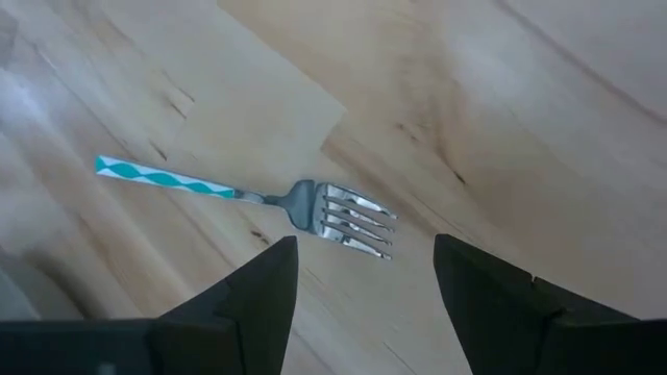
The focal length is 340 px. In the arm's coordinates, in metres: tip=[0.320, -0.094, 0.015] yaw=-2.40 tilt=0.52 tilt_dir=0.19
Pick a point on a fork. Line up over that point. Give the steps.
Fork: at (331, 213)
Where the gripper would land: (390, 231)
Error right in the image ≈ -0.024 m
Error up in the image ≈ 0.006 m
Image right, in the arm's axes = (cos(yaw), sin(yaw)) = (cos(-2.40), sin(-2.40)) = (-0.737, -0.675)
Image up, in the arm's axes = (-sin(yaw), cos(yaw)) = (0.675, -0.737)
Move = error right * image right + error up * image up = -0.024 * (-0.737, -0.675) + 0.006 * (0.675, -0.737) = (0.022, 0.012) m
Target = tip + move = (0.320, -0.094) + (0.022, 0.012) = (0.342, -0.082) m
Distance to move = sqrt(0.022^2 + 0.012^2) = 0.025 m
Already lined up (within 0.02 m)? 0.025 >= 0.02, so no
